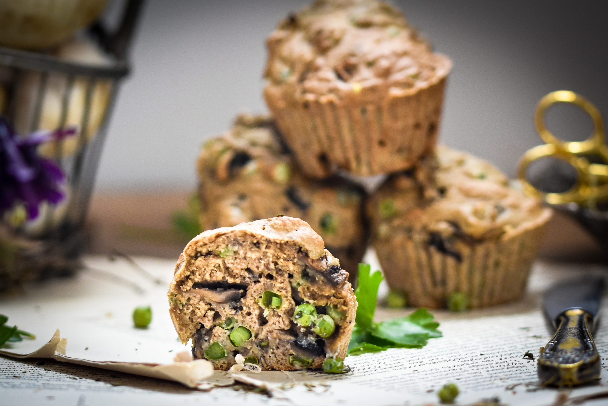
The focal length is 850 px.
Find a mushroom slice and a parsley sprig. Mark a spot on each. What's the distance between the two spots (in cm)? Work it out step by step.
Mushroom slice: pixel (219, 294), depth: about 26.9 cm
Parsley sprig: pixel (388, 328), depth: about 29.8 cm
Offset across the image: about 5.8 cm
Depth offset = 29.8 - 26.9 = 2.9 cm
Distance = sqrt(offset across the image^2 + depth offset^2) = sqrt(5.8^2 + 2.9^2) = 6.5 cm
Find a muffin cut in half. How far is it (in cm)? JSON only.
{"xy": [264, 297], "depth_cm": 26.8}
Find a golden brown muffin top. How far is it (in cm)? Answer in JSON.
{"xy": [456, 199], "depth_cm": 35.7}
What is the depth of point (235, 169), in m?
0.372
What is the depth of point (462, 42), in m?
0.510
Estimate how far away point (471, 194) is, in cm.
35.9
